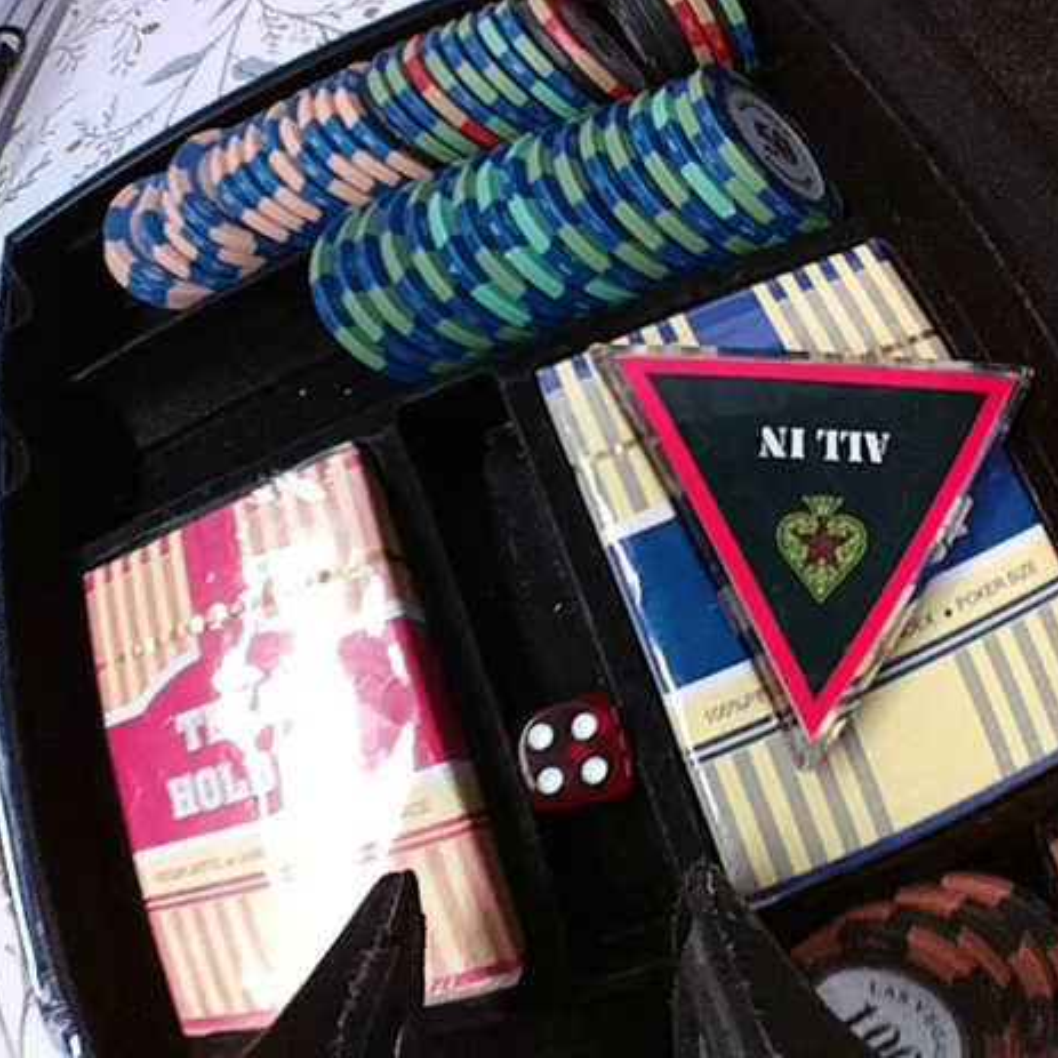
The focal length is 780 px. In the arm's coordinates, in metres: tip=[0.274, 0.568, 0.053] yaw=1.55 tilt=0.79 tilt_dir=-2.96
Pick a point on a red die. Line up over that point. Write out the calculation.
Red die: at (572, 743)
Going straight down, the gripper lands at: (568, 885)
Offset right in the picture: about 0.001 m
Offset up in the picture: about 0.022 m
Picture right, in the arm's axes = (cos(yaw), sin(yaw)) = (cos(1.55), sin(1.55)) = (0.021, 1.000)
Picture up, in the arm's axes = (-sin(yaw), cos(yaw)) = (-1.000, 0.021)
Move = offset right * picture right + offset up * picture up = 0.001 * (0.021, 1.000) + 0.022 * (-1.000, 0.021) = (-0.022, 0.001) m
Target = tip + move = (0.274, 0.568) + (-0.022, 0.001) = (0.252, 0.569) m
Distance to move = sqrt((-0.022)^2 + 0.001^2) = 0.022 m
Lined up before the move (within 0.02 m)? 0.022 >= 0.02, so no
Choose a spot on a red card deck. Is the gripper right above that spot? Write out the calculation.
Red card deck: at (293, 766)
Going straight down, the gripper lands at: (568, 885)
Offset right in the picture: about -0.043 m
Offset up in the picture: about 0.018 m
Picture right, in the arm's axes = (cos(yaw), sin(yaw)) = (cos(1.55), sin(1.55)) = (0.021, 1.000)
Picture up, in the arm's axes = (-sin(yaw), cos(yaw)) = (-1.000, 0.021)
Move = offset right * picture right + offset up * picture up = -0.043 * (0.021, 1.000) + 0.018 * (-1.000, 0.021) = (-0.019, -0.043) m
Target = tip + move = (0.274, 0.568) + (-0.019, -0.043) = (0.255, 0.525) m
Distance to move = sqrt((-0.019)^2 + (-0.043)^2) = 0.047 m
Lined up (within 0.02 m)? 0.047 >= 0.02, so no
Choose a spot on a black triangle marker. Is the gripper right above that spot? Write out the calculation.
Black triangle marker: at (821, 476)
Going straight down, the gripper lands at: (568, 885)
Offset right in the picture: about 0.040 m
Offset up in the picture: about 0.056 m
Picture right, in the arm's axes = (cos(yaw), sin(yaw)) = (cos(1.55), sin(1.55)) = (0.021, 1.000)
Picture up, in the arm's axes = (-sin(yaw), cos(yaw)) = (-1.000, 0.021)
Move = offset right * picture right + offset up * picture up = 0.040 * (0.021, 1.000) + 0.056 * (-1.000, 0.021) = (-0.055, 0.041) m
Target = tip + move = (0.274, 0.568) + (-0.055, 0.041) = (0.219, 0.609) m
Distance to move = sqrt((-0.055)^2 + 0.041^2) = 0.069 m
Lined up (within 0.02 m)? 0.069 >= 0.02, so no
